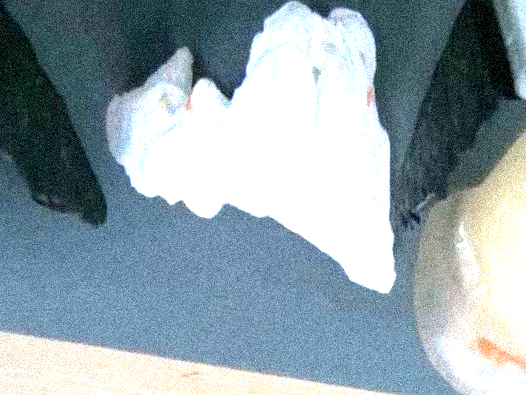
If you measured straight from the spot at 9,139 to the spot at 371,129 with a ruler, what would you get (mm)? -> 98 mm
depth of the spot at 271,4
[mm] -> 113 mm
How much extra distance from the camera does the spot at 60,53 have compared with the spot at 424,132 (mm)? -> 36 mm
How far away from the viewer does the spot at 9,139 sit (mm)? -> 87 mm
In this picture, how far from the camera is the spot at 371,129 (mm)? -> 108 mm
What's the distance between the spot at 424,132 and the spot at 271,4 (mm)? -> 56 mm
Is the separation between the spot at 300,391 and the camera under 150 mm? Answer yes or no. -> no
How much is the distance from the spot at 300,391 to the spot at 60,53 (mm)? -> 184 mm
